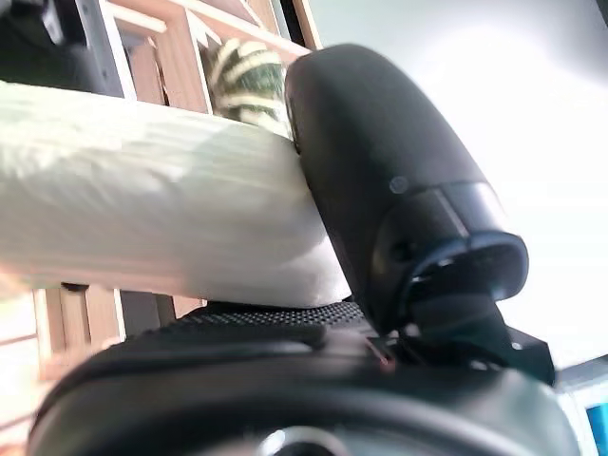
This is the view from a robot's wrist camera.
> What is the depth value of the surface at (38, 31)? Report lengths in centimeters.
approximately 14.0 centimeters
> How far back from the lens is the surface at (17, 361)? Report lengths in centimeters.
approximately 35.9 centimeters
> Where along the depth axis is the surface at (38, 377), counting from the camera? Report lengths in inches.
approximately 14.6 inches
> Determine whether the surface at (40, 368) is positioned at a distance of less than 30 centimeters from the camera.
no
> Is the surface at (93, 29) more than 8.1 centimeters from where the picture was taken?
yes
